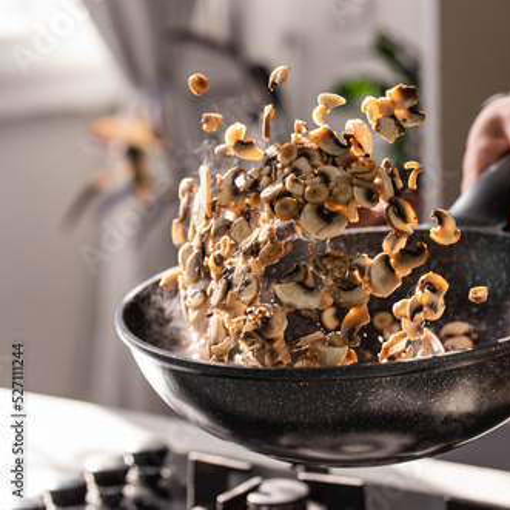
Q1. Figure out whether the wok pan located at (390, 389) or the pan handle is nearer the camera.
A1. The wok pan.

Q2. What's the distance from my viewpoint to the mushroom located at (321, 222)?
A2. 73 cm.

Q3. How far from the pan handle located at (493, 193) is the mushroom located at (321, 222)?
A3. 23 cm.

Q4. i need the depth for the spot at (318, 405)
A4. 70 cm.

